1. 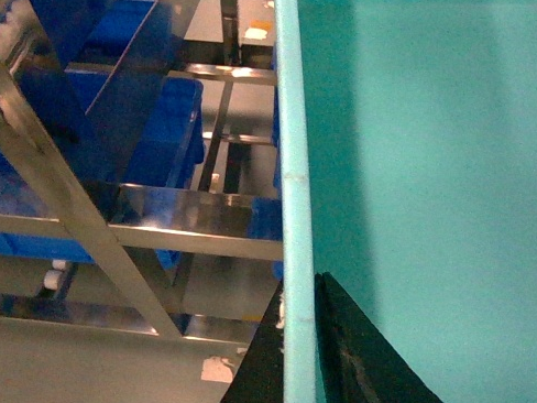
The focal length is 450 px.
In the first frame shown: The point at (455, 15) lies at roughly 190 mm from the camera.
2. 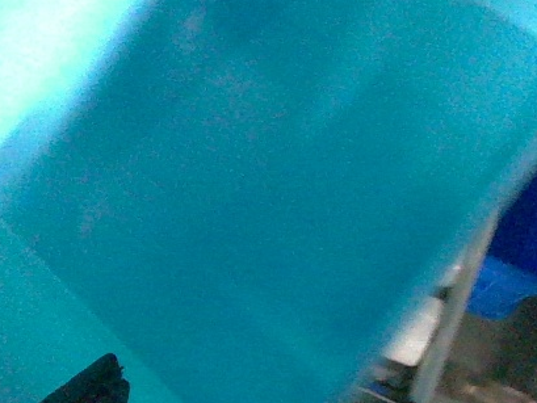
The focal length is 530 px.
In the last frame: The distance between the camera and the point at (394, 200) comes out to 214 mm.
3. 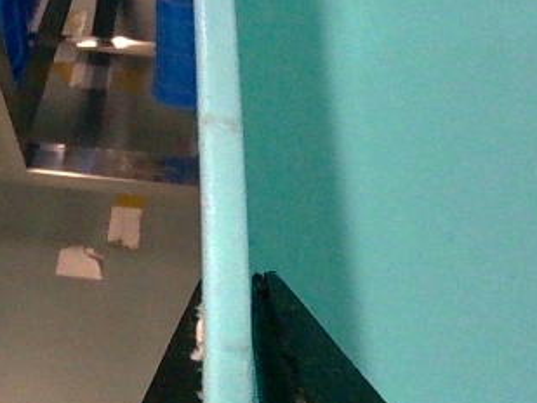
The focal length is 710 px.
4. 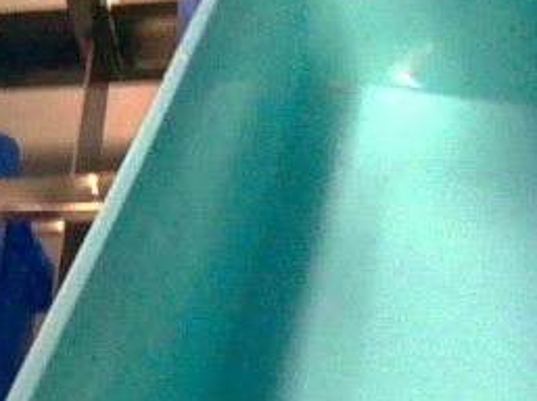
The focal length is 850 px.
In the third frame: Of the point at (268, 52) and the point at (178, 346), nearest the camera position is the point at (178, 346).
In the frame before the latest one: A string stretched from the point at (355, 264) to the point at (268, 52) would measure 55 mm.
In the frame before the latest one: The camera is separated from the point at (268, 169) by 165 mm.
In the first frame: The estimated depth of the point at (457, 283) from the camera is 158 mm.
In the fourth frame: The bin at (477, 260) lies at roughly 315 mm from the camera.
